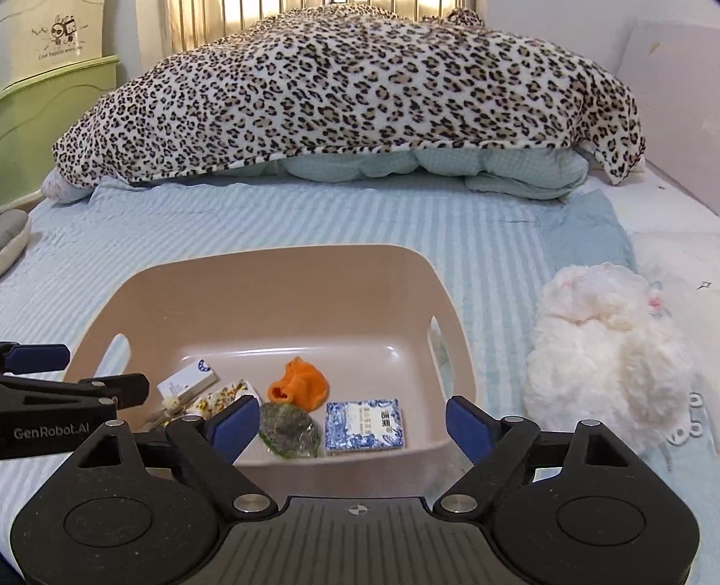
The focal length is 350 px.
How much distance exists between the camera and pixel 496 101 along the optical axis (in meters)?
0.556

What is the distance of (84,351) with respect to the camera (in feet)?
0.729

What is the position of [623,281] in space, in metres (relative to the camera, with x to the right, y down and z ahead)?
(0.249, -0.016, 0.264)

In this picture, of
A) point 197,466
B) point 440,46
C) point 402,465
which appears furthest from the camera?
point 440,46

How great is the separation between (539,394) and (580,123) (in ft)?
2.095

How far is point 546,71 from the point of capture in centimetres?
50.5

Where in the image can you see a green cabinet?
(39, 132)

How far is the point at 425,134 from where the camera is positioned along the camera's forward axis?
2.038 ft

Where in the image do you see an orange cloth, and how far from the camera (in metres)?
[301, 383], 0.302 metres

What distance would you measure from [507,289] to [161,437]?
44.5 centimetres

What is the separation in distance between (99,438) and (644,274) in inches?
25.06

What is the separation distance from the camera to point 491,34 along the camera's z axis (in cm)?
53.3

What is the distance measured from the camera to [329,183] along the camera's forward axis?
2.368 feet

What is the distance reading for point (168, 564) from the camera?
0.035 m

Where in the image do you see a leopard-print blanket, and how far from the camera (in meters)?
(349, 92), 0.597 meters

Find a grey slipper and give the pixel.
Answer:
[2, 239]

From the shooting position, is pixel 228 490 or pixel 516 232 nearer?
pixel 228 490

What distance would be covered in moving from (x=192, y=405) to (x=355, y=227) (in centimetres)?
39.5

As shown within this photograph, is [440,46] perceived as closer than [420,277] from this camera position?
No

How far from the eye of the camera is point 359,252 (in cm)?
31.6

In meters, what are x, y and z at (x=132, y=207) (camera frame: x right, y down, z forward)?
(-0.544, -0.216, 0.702)

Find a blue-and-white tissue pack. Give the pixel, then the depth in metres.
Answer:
[364, 422], 0.273 metres

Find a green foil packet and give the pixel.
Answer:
(288,429)
